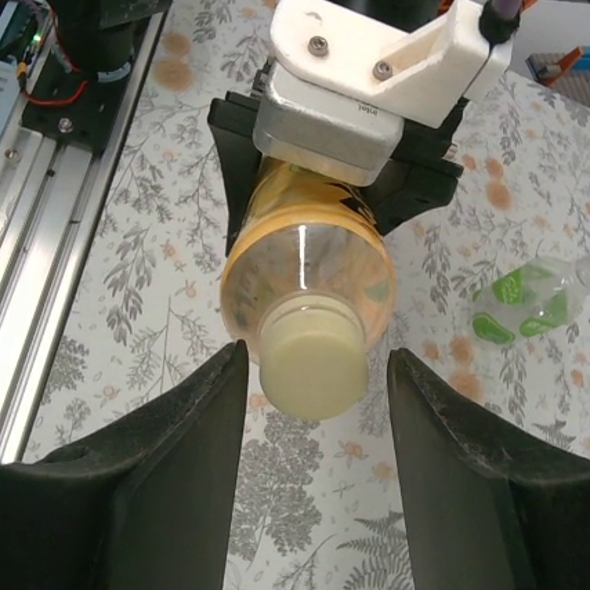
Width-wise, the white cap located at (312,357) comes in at 3 centimeters.
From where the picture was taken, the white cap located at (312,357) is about 15 centimeters away.
